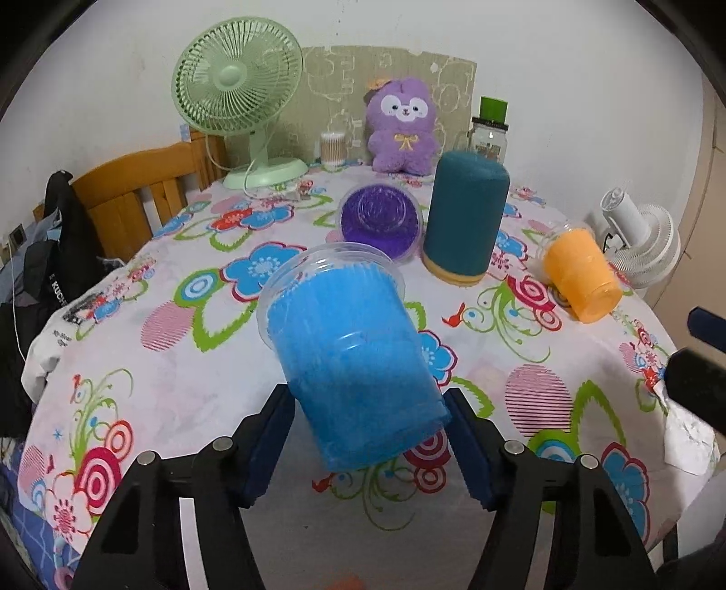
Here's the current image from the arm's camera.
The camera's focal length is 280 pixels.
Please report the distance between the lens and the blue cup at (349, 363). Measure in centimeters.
Depth: 9.3 cm.

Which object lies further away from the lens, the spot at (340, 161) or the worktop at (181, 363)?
Farther: the spot at (340, 161)

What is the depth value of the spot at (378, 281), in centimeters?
Maybe 11.3 cm.

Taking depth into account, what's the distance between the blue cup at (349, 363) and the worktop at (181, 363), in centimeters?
They're about 14.9 cm apart.

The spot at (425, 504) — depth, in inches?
4.4 in from the camera.

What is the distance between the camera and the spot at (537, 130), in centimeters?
Maybe 48.0 cm.

